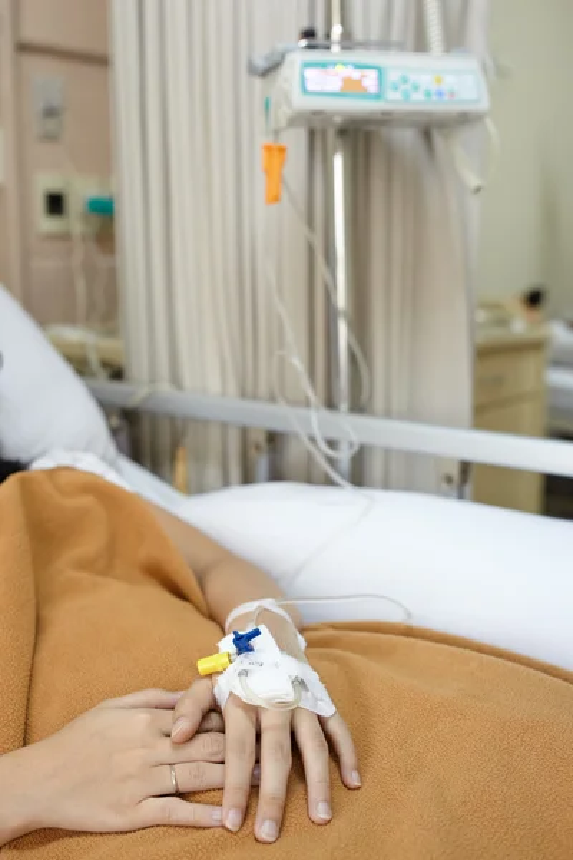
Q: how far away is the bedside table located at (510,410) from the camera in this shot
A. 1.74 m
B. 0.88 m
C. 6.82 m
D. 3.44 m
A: D
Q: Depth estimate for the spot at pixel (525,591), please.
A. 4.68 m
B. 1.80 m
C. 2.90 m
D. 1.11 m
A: B
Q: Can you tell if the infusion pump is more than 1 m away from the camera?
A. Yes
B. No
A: A
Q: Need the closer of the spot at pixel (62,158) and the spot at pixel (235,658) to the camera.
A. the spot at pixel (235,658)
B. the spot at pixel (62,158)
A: A
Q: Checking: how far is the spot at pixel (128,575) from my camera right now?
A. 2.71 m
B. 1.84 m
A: B
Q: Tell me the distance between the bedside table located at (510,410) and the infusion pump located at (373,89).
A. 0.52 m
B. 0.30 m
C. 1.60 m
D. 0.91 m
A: C
